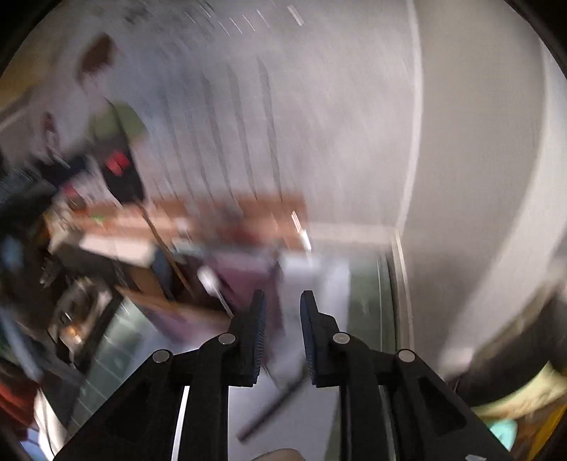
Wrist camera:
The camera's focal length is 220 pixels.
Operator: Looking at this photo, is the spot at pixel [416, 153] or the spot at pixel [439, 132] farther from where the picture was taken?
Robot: The spot at pixel [416, 153].
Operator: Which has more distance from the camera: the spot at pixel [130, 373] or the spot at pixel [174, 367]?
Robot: The spot at pixel [130, 373].
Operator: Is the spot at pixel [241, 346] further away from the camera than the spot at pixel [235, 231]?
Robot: Nope.
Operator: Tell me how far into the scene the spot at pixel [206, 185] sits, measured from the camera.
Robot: 13.2 inches.
